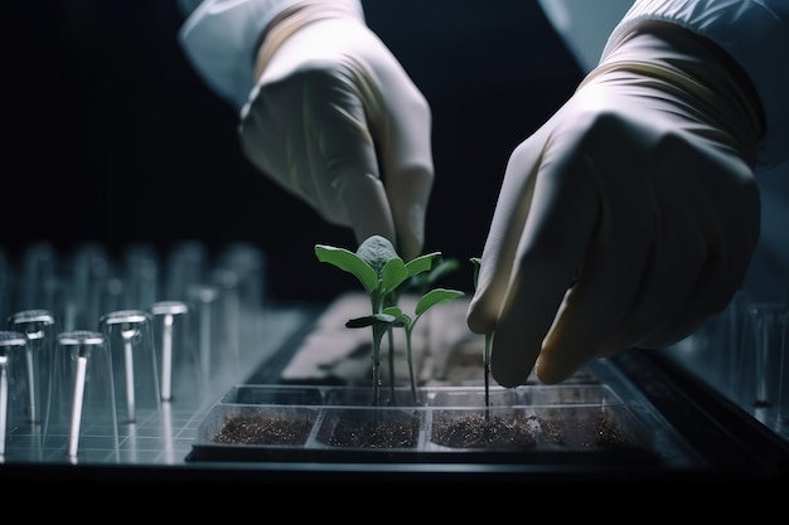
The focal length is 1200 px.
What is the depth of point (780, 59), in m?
0.510
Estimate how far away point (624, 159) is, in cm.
47.1
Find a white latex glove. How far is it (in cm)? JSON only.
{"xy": [621, 212], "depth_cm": 47.3}
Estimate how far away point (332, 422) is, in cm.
52.6
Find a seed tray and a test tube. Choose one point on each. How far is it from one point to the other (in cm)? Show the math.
Seed tray: at (426, 427), depth ≈ 51.9 cm
Test tube: at (82, 394), depth ≈ 53.4 cm
Offset across the image ≈ 15.3 cm
Depth offset = 53.4 − 51.9 = 1.5 cm
Distance = √(offset across the image² + depth offset²) = √(15.3² + 1.5²) = 15.4 cm
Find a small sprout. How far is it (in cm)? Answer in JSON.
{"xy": [387, 291], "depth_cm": 54.2}
